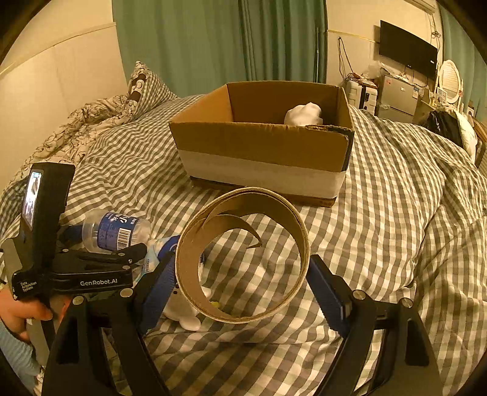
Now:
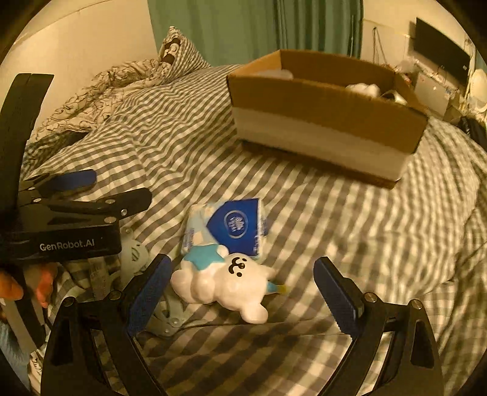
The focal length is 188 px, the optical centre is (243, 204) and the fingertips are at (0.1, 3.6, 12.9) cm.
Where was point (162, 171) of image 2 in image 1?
[129, 211]
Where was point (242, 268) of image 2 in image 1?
[177, 288]
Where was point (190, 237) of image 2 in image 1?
[146, 266]
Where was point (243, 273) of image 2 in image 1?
[178, 291]
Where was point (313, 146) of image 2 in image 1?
[251, 177]
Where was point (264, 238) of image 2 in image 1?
[201, 265]
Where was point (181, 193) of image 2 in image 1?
[144, 230]
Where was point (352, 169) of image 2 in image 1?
[287, 193]
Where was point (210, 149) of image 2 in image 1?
[166, 188]
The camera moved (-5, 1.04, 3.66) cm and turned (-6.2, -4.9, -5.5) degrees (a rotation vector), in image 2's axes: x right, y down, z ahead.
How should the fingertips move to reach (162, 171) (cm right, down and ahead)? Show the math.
Match in image 1: (129, 211)
Lens distortion: too large to triangulate
Depth by eye ≈ 24.2 cm
Right of the camera ≈ -11.2 cm
Down from the camera ≈ -4.5 cm
From the fingertips = (right, down, depth) - fingertips = (-11.2, -4.5, 24.2) - (0.1, 3.6, 12.9) = (-11.3, -8.1, 11.3) cm
If I closed now, would that point be between the fingertips? no
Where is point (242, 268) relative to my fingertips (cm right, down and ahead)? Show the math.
Match in image 1: (177, 288)
Lens distortion: too large to triangulate
Depth by eye ≈ 11.9 cm
Right of the camera ≈ -0.1 cm
Down from the camera ≈ 4.2 cm
From the fingertips = (right, down, depth) - fingertips = (-0.1, 4.2, 11.9) - (0.1, 3.6, 12.9) = (-0.2, 0.6, -1.0) cm
If I closed now, would that point be between the fingertips? yes
